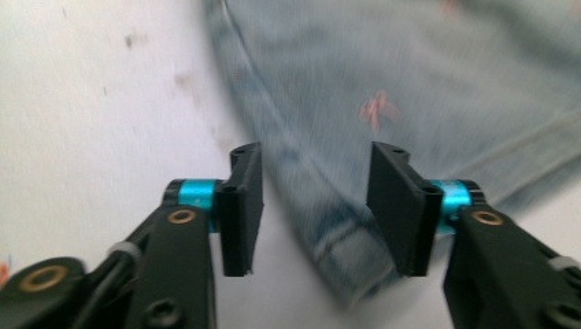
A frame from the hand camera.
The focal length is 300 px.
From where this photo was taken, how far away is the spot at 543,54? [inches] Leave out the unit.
6.7
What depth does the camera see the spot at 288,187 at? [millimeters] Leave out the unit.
109
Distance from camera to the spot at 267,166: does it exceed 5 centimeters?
yes
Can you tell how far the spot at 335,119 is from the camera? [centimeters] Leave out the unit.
13.1
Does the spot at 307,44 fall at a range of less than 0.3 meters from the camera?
yes
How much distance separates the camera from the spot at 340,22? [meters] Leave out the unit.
0.165
